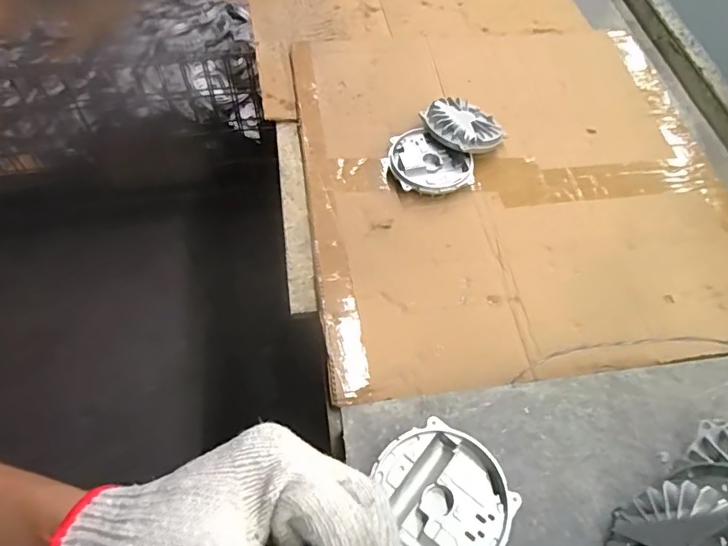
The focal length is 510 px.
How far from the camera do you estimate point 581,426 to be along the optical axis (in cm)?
44.1

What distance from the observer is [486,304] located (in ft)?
1.911

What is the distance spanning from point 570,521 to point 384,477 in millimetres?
154

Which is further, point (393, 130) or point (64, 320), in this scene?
point (64, 320)

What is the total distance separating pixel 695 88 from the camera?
2.665ft

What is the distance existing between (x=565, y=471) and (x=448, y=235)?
305 mm

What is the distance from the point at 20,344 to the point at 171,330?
0.401 metres

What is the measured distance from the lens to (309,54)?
2.628 ft

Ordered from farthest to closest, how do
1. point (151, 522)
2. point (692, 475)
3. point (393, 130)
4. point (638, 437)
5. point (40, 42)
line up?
point (40, 42) > point (393, 130) > point (638, 437) > point (692, 475) > point (151, 522)

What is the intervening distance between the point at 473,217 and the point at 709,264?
301mm

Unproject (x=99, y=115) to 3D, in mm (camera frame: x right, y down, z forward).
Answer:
(-695, -414, 1375)

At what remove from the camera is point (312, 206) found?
65.1 centimetres

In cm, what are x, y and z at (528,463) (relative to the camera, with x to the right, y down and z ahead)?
(13.9, 16.0, 42.4)

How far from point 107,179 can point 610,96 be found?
1264 mm

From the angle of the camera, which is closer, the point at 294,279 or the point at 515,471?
the point at 515,471

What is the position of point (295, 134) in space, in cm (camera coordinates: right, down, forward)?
(-9.6, -19.6, 72.7)

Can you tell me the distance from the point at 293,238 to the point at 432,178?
7.79 inches

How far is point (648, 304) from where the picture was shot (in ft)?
1.948

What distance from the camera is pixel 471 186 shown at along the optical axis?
670mm

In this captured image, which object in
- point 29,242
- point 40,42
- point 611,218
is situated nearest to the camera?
point 611,218

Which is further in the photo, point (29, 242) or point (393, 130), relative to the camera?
point (29, 242)

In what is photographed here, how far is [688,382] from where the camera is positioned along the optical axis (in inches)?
18.37

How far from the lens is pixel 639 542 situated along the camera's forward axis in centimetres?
36.3
